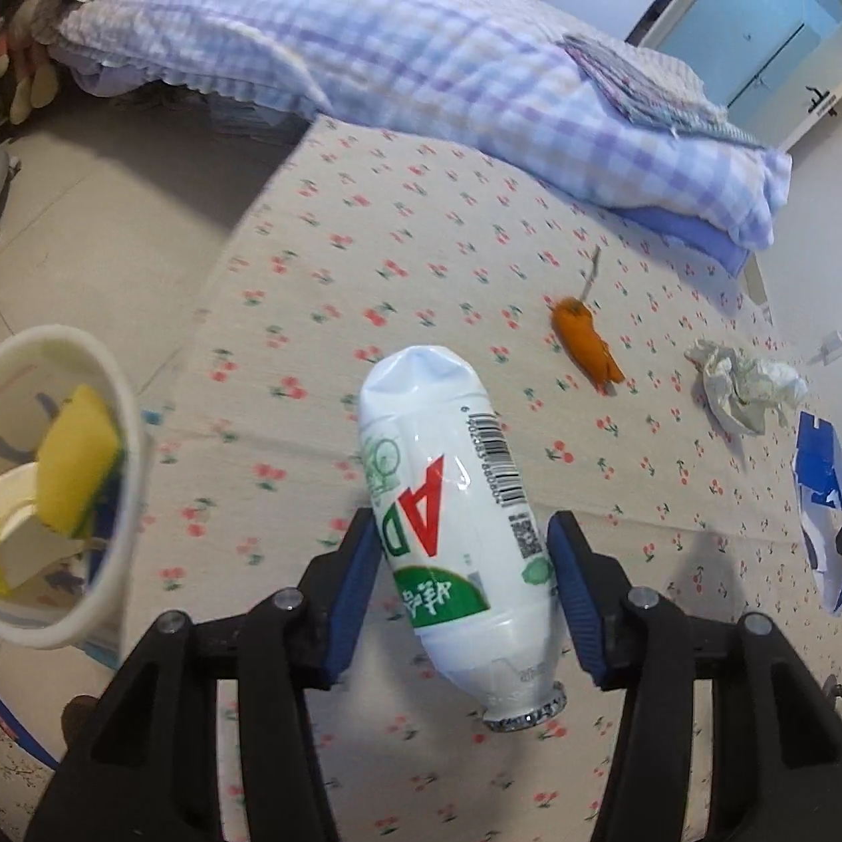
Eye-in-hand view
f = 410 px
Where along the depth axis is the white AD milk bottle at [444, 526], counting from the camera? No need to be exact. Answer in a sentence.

The depth is 4 inches.

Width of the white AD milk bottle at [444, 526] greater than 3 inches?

no

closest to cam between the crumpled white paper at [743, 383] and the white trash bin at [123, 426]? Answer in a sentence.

The white trash bin is nearer the lens.

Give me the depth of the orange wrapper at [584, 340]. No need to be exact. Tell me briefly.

Somewhere near 10 inches.

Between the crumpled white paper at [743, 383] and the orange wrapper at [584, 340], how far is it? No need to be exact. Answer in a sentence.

It comes to 6 inches.

